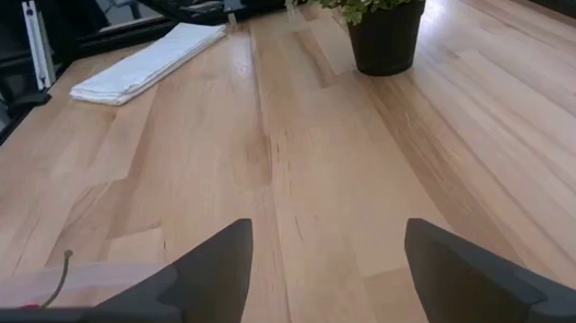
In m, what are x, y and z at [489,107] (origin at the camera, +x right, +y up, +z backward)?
(0.184, 0.050, -0.318)

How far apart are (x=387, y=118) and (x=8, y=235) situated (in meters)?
0.360

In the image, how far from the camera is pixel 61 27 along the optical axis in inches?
25.66

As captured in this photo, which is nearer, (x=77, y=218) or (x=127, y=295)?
(x=127, y=295)

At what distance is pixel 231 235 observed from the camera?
0.299 feet

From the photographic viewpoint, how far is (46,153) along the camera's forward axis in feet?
1.383

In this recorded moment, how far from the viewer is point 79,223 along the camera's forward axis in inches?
12.26

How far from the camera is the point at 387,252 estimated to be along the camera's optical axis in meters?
0.225

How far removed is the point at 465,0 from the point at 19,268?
2.069ft

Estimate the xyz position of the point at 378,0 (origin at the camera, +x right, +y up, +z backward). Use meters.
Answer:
(0.076, 0.135, -0.296)

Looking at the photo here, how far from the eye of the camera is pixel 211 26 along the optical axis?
632 mm

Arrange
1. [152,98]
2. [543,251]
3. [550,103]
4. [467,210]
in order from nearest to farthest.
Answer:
[543,251] → [467,210] → [550,103] → [152,98]

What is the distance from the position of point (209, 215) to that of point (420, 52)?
1.042 feet

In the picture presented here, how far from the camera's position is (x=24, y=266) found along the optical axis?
285 millimetres

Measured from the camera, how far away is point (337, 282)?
217 millimetres

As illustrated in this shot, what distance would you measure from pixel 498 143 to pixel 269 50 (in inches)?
13.69

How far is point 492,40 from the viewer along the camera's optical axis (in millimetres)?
414

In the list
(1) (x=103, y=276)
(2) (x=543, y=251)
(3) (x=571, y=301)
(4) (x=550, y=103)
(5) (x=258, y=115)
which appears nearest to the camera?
(3) (x=571, y=301)

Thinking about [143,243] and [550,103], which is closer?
[143,243]

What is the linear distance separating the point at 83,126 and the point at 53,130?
0.044 m

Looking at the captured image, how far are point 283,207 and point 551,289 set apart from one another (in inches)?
8.64

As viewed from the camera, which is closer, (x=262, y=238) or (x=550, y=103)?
(x=262, y=238)

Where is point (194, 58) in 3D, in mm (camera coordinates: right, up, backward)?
(-146, 161, -560)
